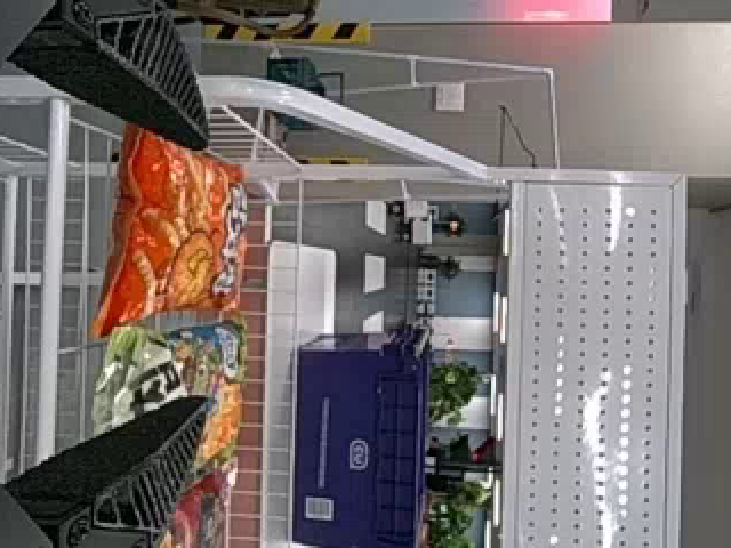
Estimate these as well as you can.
Estimate the distance that separates the surface at (x=675, y=99) and the orange bag at pixel (x=165, y=234).
=> Close to 7.5 feet.
What's nearer the camera in this picture, the orange bag at pixel (x=165, y=234) or the surface at (x=332, y=268)?
=> The orange bag at pixel (x=165, y=234) is closer to the camera.
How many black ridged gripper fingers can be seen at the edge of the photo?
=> There are two black ridged gripper fingers.
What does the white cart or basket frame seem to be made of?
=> White-coated metal wire
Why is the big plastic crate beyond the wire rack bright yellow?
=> The crate isn't yellow; it is dark blue-purple.
